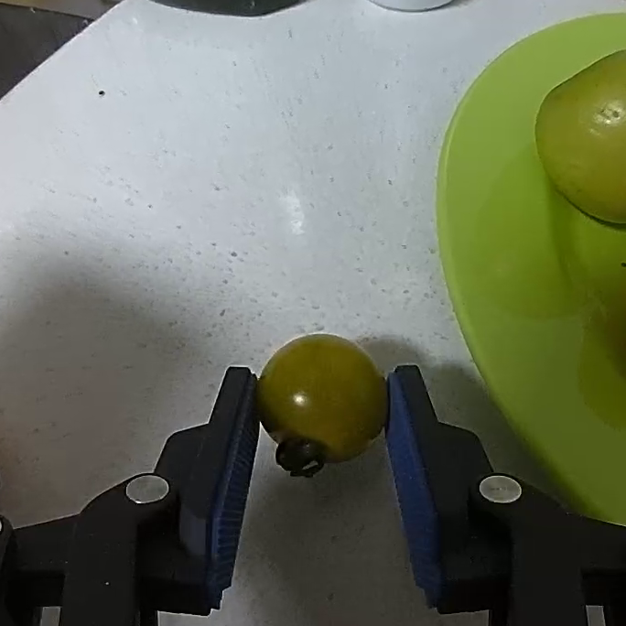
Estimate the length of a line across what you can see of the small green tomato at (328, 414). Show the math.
True span ≈ 2.9 cm
Edges: (296, 338), (348, 460)
Apparent span = sqrt((348 - 296)^2 + (460 - 338)^2) = 133 px
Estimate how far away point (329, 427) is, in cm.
11.0
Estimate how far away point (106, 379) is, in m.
0.15
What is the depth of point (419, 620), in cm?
10.4
